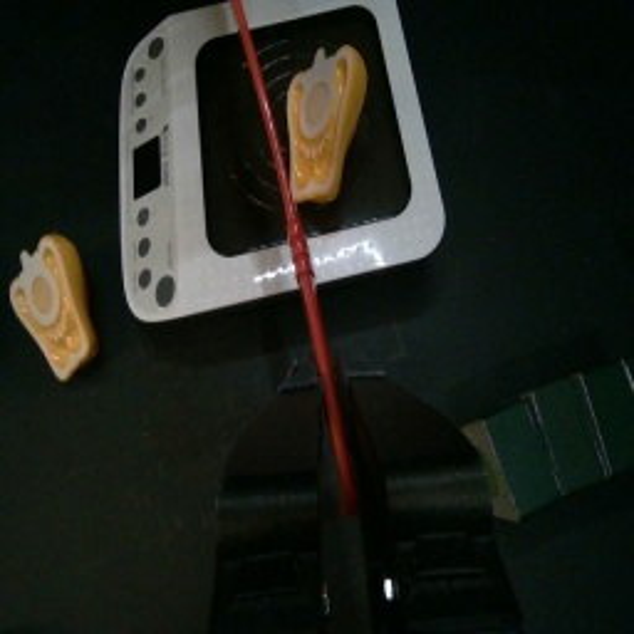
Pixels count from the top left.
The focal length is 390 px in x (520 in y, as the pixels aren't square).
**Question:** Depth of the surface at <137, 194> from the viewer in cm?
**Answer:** around 22.9cm

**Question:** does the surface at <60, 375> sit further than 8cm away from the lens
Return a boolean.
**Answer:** true

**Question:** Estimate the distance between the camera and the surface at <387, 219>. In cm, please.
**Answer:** around 20.4cm

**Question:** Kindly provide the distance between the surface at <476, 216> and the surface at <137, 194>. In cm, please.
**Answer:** around 20.3cm

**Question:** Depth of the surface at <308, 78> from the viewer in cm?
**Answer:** around 21.6cm

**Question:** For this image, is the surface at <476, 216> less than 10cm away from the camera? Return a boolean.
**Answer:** false

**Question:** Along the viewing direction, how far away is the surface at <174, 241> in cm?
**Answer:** around 21.4cm

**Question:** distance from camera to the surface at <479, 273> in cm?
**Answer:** around 22.5cm

